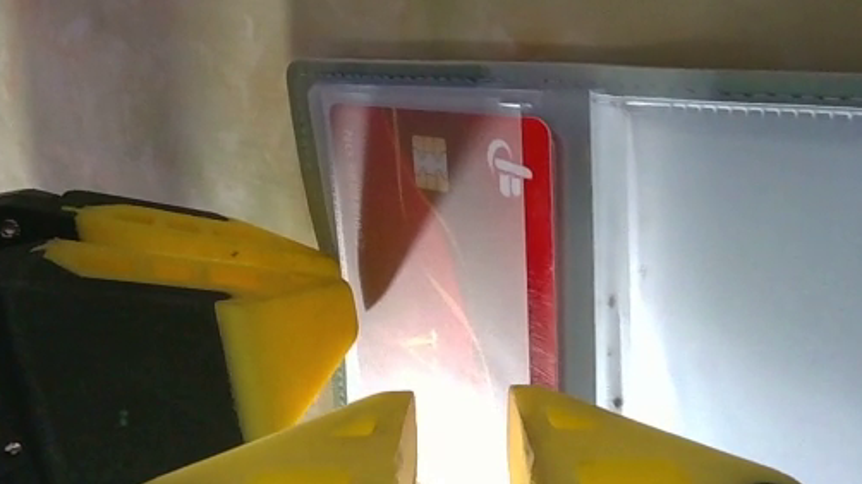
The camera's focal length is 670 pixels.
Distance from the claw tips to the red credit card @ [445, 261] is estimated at 4.8 cm.
